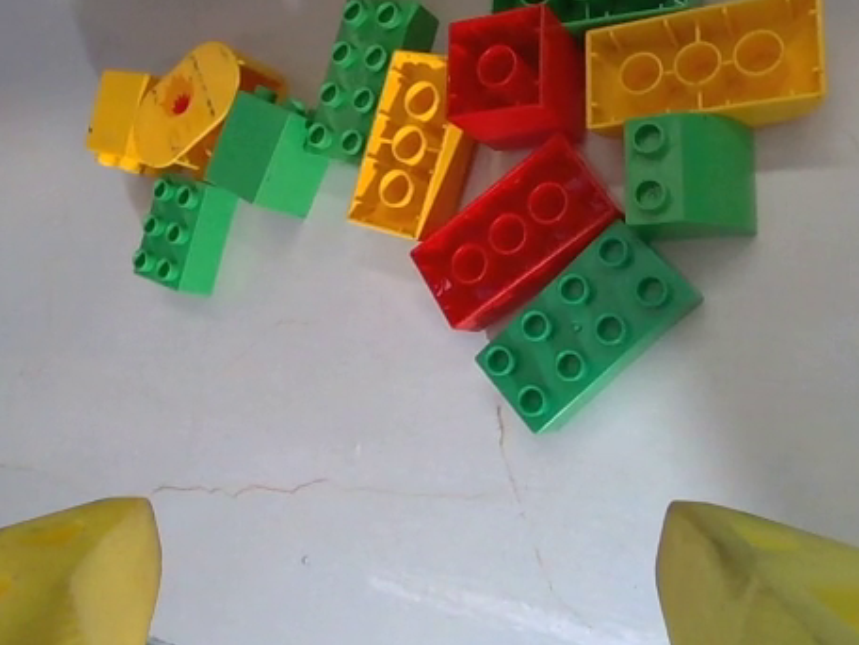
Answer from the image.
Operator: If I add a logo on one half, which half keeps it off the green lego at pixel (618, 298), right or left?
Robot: left
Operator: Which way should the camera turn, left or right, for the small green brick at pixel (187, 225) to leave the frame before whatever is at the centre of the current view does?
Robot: right
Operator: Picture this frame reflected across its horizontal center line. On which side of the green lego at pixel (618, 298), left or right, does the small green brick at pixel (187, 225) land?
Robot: left
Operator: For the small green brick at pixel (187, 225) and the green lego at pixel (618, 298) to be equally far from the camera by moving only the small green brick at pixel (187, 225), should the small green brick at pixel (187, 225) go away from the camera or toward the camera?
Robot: toward the camera
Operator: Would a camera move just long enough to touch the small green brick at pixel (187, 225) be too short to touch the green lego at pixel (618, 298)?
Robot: no
